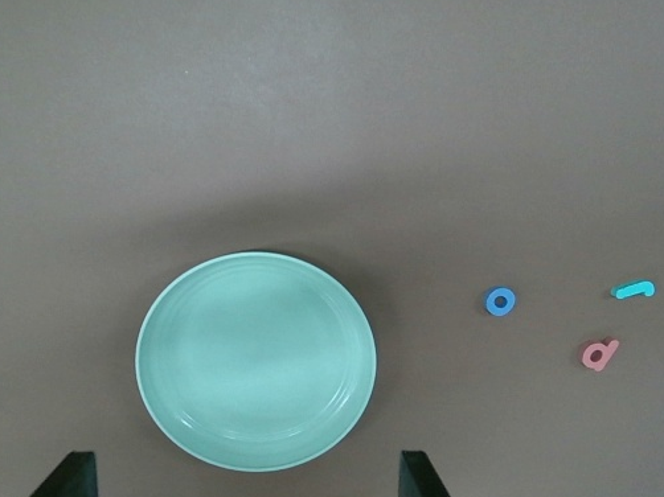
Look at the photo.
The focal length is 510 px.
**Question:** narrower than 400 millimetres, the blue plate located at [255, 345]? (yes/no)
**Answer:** yes

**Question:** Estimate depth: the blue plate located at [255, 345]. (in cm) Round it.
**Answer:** 44 centimetres

